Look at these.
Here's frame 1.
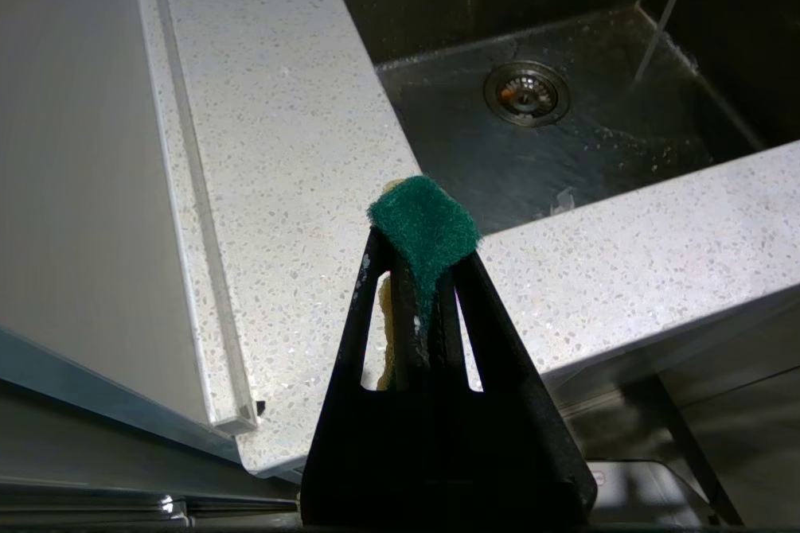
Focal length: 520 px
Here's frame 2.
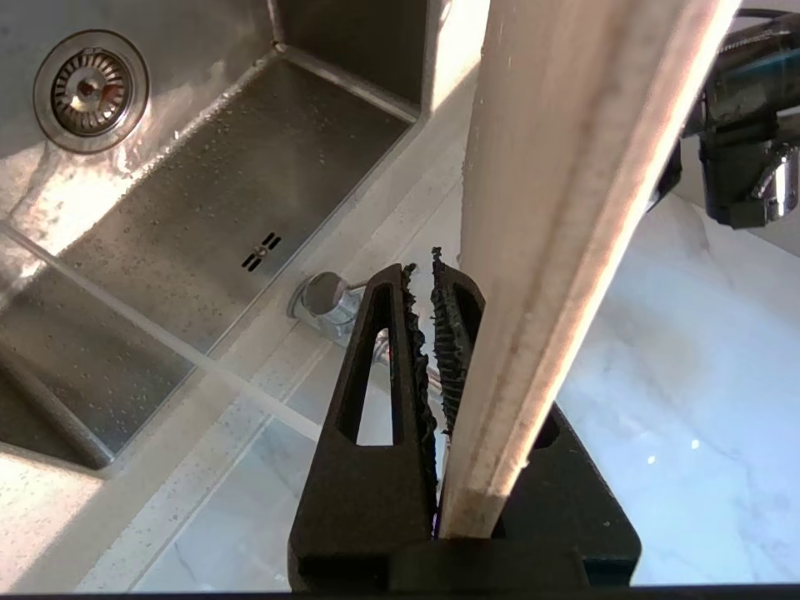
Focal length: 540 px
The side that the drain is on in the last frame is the left.
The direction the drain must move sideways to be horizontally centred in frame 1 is left.
